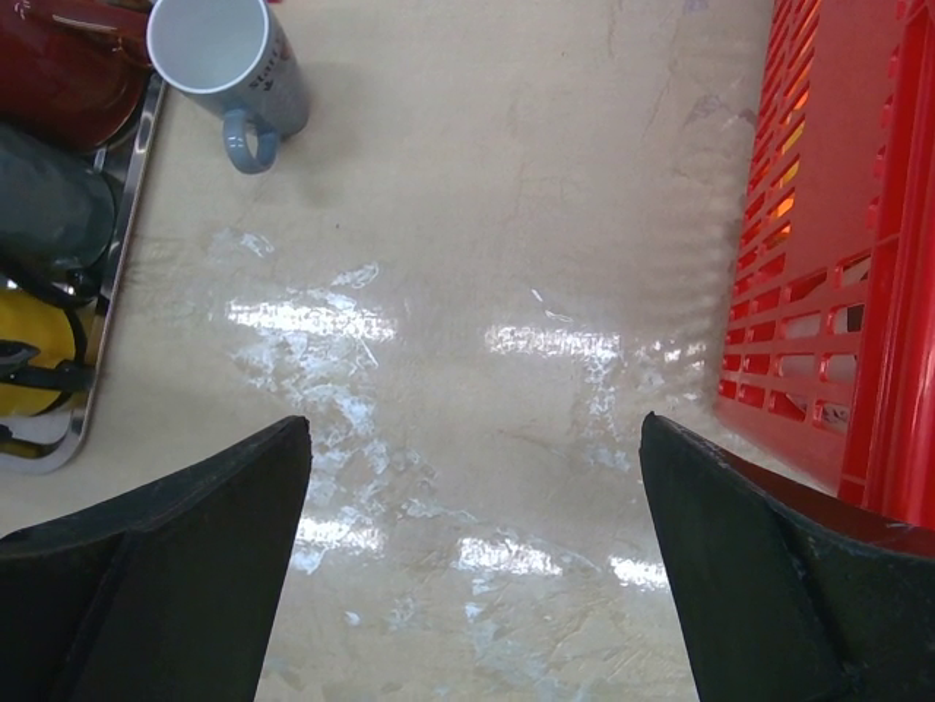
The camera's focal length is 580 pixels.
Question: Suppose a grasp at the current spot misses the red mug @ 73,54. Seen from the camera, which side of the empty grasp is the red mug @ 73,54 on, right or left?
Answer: left

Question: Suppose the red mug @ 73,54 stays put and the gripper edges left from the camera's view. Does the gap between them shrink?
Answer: yes

